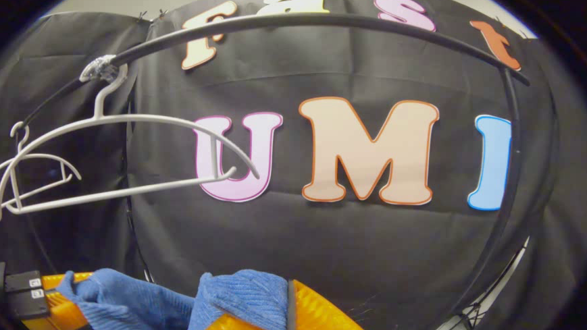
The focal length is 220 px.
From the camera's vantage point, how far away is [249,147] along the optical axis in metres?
0.636

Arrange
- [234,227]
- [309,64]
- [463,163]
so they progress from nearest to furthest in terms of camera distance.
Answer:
1. [463,163]
2. [309,64]
3. [234,227]

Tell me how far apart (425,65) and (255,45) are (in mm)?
504

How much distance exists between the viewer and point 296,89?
1.866 feet

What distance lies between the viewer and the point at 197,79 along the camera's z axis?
2.192 feet

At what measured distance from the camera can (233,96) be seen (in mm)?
638

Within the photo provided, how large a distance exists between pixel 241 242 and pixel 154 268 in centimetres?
51.1

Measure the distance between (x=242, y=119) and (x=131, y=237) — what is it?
71.6cm

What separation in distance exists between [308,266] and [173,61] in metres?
0.994

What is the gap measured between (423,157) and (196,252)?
781mm

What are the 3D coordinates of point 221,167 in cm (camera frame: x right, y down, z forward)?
(-22.2, 0.3, 63.9)

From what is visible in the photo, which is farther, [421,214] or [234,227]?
[234,227]

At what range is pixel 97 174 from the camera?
0.555m

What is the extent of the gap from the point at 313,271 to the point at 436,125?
22.95 inches

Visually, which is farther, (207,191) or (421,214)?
(207,191)

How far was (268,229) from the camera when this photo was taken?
0.602 m

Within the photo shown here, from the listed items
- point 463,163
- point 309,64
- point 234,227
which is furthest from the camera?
point 234,227

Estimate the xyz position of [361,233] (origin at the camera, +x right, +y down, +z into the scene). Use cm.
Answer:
(19.0, 20.7, 54.6)

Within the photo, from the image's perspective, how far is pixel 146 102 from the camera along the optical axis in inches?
28.09

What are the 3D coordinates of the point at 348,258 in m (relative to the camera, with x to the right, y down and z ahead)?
(0.162, 0.297, 0.550)

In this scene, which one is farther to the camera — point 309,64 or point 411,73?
point 309,64

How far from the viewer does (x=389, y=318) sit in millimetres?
507

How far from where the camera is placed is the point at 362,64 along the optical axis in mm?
503
